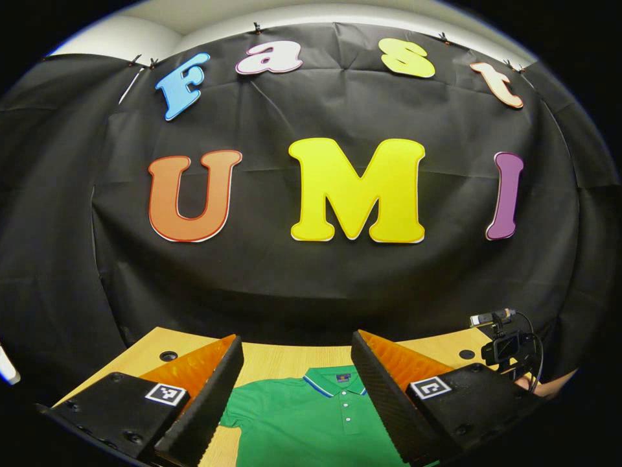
Q: From this vantage point, how far off is point (255,353)? (Unit: cm) No need to be exact.
A: ~41cm
Q: please estimate depth for point (374,144)
(Unit: cm) No need to be exact.
A: ~42cm
Q: What depth would a depth sensor at the camera report for point (147,327)? (Unit: cm) No need to be exact.
A: ~44cm
Q: Report the point-to-point distance between point (325,256) and point (256,293). (Unit: cm) No need to be exact.
A: ~19cm
Q: Please report the distance between the lens and point (204,252). (Unit: cm) No need to be exact.
A: ~44cm
